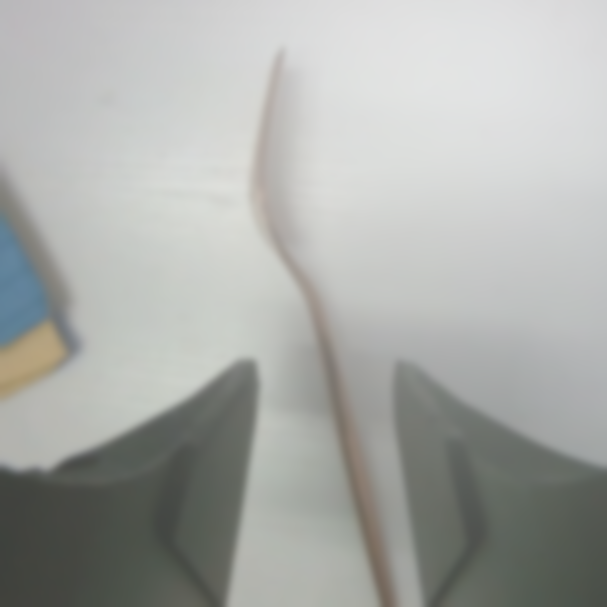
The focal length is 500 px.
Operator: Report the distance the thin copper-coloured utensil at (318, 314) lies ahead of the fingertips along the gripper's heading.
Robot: About 3 cm
